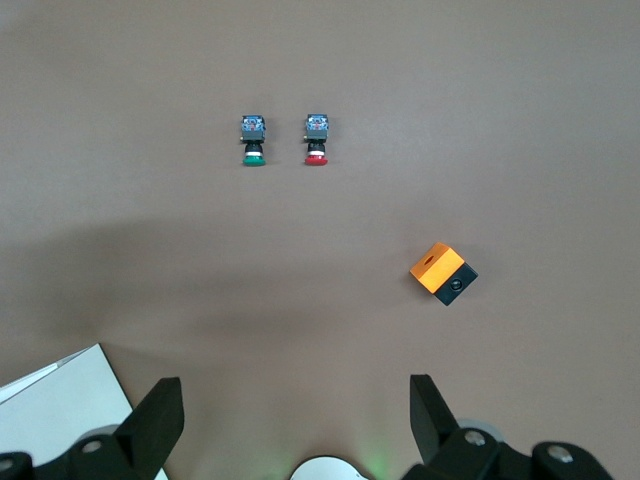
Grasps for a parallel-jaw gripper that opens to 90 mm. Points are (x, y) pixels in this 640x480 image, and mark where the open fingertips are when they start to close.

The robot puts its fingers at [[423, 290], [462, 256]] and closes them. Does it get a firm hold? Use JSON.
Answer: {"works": true}

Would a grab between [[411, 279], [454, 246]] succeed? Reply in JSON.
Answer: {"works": true}

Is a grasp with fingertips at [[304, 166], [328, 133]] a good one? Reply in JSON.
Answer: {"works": false, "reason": "finger_hits_object"}

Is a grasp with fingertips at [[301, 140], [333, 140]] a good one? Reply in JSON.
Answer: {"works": true}

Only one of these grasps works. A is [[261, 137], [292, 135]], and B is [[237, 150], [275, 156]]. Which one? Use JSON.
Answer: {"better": "B", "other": "finger_hits_object"}

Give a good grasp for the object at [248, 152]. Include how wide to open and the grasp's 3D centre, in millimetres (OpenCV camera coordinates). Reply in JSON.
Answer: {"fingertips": [[238, 142], [271, 142]], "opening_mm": 56, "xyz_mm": [-114, -169, 657]}

